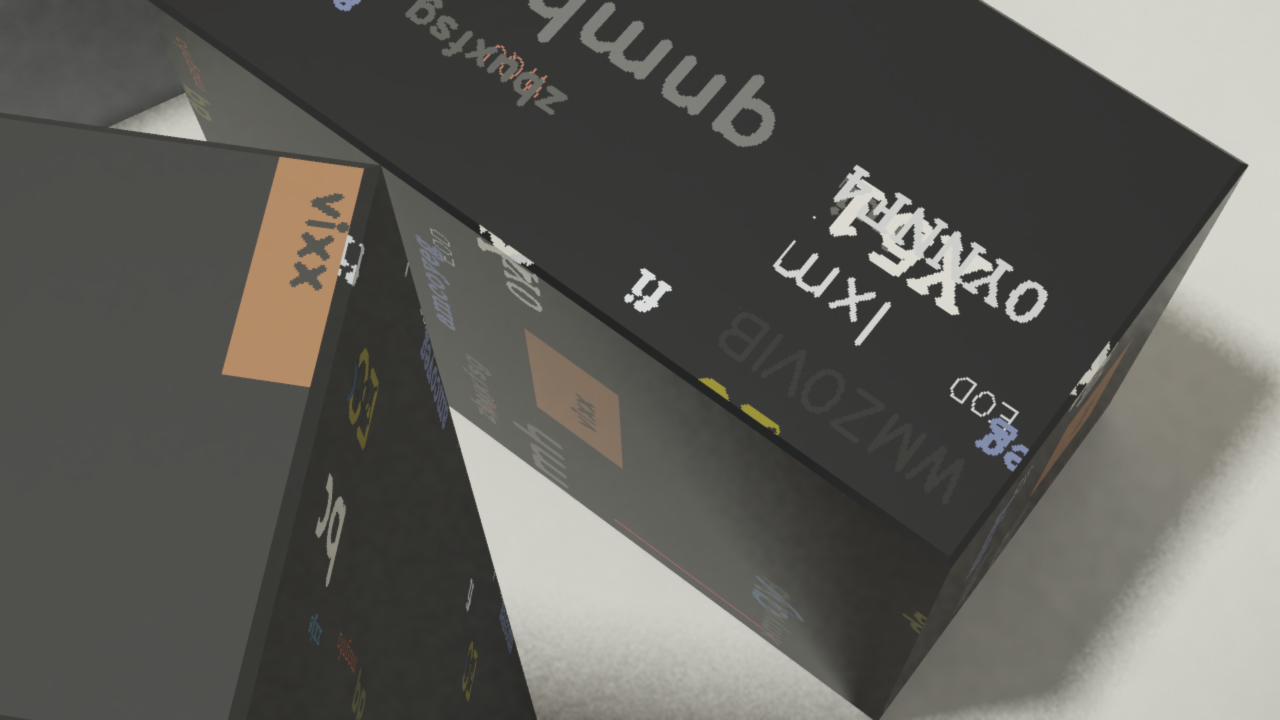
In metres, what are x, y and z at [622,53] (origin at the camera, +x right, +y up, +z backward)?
(-0.002, 0.037, -0.232)

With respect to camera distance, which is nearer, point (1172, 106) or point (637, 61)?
point (637, 61)

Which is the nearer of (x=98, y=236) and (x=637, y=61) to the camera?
(x=98, y=236)

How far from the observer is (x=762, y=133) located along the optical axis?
0.228 meters

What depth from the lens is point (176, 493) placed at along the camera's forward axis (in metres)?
0.111

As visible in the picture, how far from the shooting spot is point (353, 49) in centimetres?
23.3

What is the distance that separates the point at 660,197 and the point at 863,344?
0.030 metres

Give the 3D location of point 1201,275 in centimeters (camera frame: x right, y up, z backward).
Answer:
(9.0, 1.4, -30.7)

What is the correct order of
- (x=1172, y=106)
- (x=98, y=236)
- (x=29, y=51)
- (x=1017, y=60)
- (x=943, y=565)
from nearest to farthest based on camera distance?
1. (x=98, y=236)
2. (x=943, y=565)
3. (x=1017, y=60)
4. (x=29, y=51)
5. (x=1172, y=106)

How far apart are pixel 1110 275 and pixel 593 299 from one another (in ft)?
0.195

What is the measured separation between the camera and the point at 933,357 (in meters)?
0.216

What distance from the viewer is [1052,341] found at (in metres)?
0.217

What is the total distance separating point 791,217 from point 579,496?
0.081 meters

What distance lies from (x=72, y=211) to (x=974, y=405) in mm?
121

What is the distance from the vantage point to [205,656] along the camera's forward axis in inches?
4.21

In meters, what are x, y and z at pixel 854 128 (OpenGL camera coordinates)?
(0.026, 0.028, -0.228)

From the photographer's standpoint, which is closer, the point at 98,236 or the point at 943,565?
the point at 98,236

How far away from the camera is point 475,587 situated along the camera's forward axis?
0.188 meters

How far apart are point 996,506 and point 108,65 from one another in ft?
0.556

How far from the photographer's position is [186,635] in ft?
0.352

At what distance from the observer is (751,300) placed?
8.62 inches

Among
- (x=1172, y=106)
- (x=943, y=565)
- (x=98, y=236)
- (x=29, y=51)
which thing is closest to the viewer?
(x=98, y=236)
